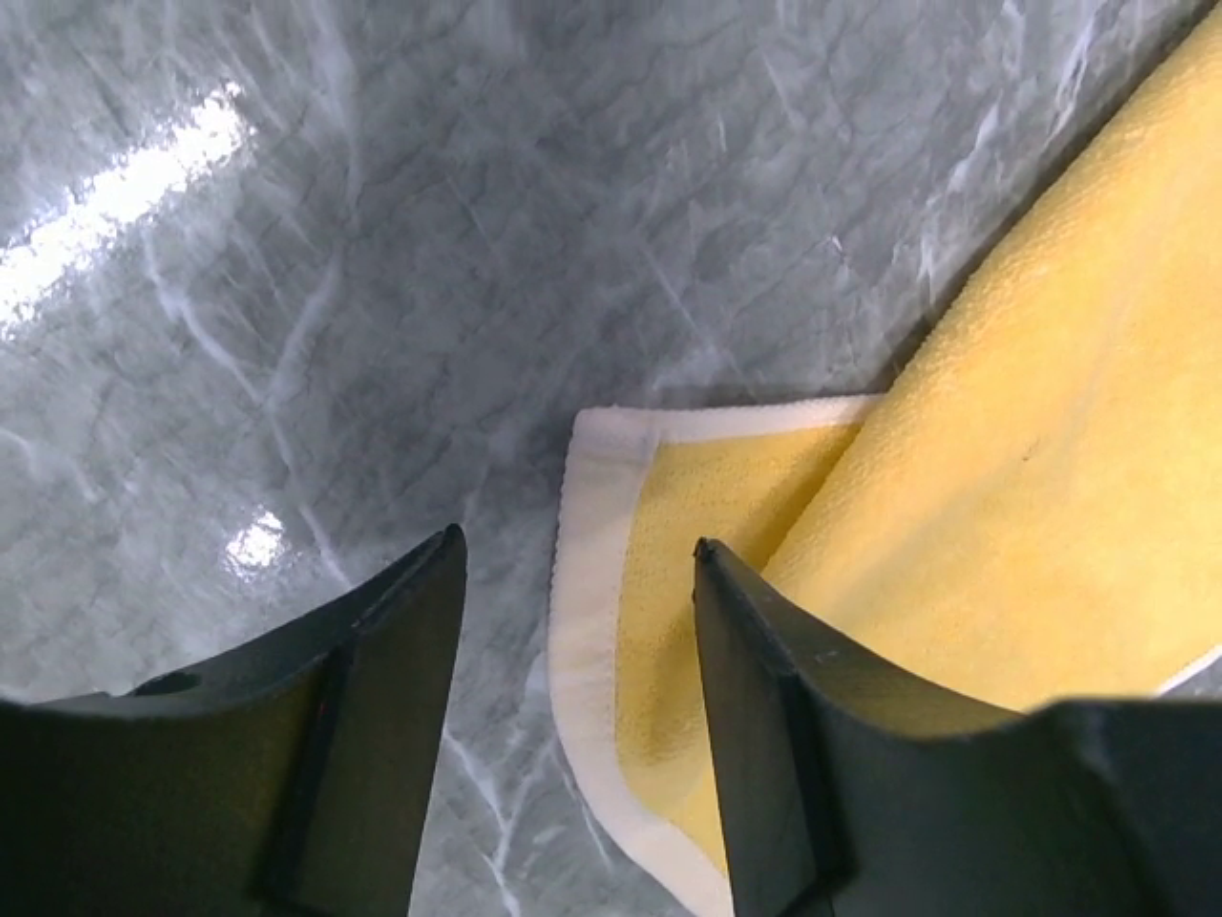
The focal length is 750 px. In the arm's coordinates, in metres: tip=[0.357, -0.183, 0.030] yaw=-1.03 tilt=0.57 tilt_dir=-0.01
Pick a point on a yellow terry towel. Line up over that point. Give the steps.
Yellow terry towel: at (1007, 530)
Going straight down, the gripper lands at: (556, 512)
Offset right in the image ≈ 0.133 m
Offset up in the image ≈ -0.026 m
Image right, in the arm's axes = (cos(yaw), sin(yaw)) = (cos(-1.03), sin(-1.03)) = (0.515, -0.857)
Image up, in the arm's axes = (-sin(yaw), cos(yaw)) = (0.857, 0.515)
Move = offset right × image right + offset up × image up = 0.133 × (0.515, -0.857) + (-0.026) × (0.857, 0.515) = (0.046, -0.127) m
Goal = tip + move = (0.357, -0.183) + (0.046, -0.127) = (0.403, -0.310) m
Length of the move = √(0.046² + (-0.127)²) = 0.135 m
Already lined up (within 0.02 m)? 0.135 ≥ 0.02, so no
